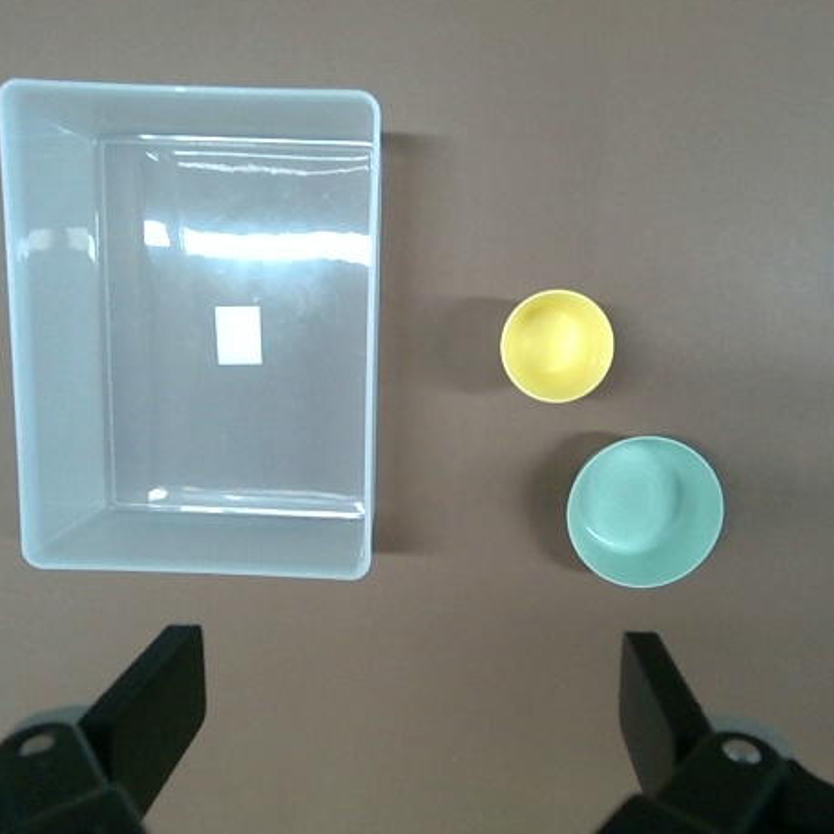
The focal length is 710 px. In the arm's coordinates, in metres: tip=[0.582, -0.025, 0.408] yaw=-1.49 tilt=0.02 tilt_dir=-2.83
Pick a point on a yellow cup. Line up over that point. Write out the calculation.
Yellow cup: at (555, 336)
Going straight down, the gripper lands at: (444, 428)
Gap right in the picture ~ 0.089 m
Gap up in the picture ~ 0.072 m
Picture right, in the arm's axes = (cos(yaw), sin(yaw)) = (cos(-1.49), sin(-1.49)) = (0.081, -0.997)
Picture up, in the arm's axes = (-sin(yaw), cos(yaw)) = (0.997, 0.081)
Move = gap right * picture right + gap up * picture up = 0.089 * (0.081, -0.997) + 0.072 * (0.997, 0.081) = (0.079, -0.083) m
Goal = tip + move = (0.582, -0.025) + (0.079, -0.083) = (0.661, -0.108) m
Distance to move = sqrt(0.079**2 + (-0.083)**2) = 0.115 m
Lined up to begin with (within 0.02 m)? 0.115 >= 0.02, so no
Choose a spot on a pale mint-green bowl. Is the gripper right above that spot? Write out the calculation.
Pale mint-green bowl: at (645, 506)
Going straight down, the gripper lands at: (444, 428)
Gap right in the picture ~ 0.163 m
Gap up in the picture ~ -0.069 m
Picture right, in the arm's axes = (cos(yaw), sin(yaw)) = (cos(-1.49), sin(-1.49)) = (0.081, -0.997)
Picture up, in the arm's axes = (-sin(yaw), cos(yaw)) = (0.997, 0.081)
Move = gap right * picture right + gap up * picture up = 0.163 * (0.081, -0.997) + (-0.069) * (0.997, 0.081) = (-0.056, -0.168) m
Goal = tip + move = (0.582, -0.025) + (-0.056, -0.168) = (0.526, -0.193) m
Distance to move = sqrt((-0.056)**2 + (-0.168)**2) = 0.177 m
Lined up (within 0.02 m)? 0.177 >= 0.02, so no
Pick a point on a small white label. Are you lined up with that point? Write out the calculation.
Small white label: at (239, 323)
Going straight down, the gripper lands at: (444, 428)
Gap right in the picture ~ -0.159 m
Gap up in the picture ~ 0.088 m
Picture right, in the arm's axes = (cos(yaw), sin(yaw)) = (cos(-1.49), sin(-1.49)) = (0.081, -0.997)
Picture up, in the arm's axes = (-sin(yaw), cos(yaw)) = (0.997, 0.081)
Move = gap right * picture right + gap up * picture up = -0.159 * (0.081, -0.997) + 0.088 * (0.997, 0.081) = (0.075, 0.166) m
Goal = tip + move = (0.582, -0.025) + (0.075, 0.166) = (0.657, 0.141) m
Distance to move = sqrt(0.075**2 + 0.166**2) = 0.182 m
Lined up (within 0.02 m)? 0.182 >= 0.02, so no
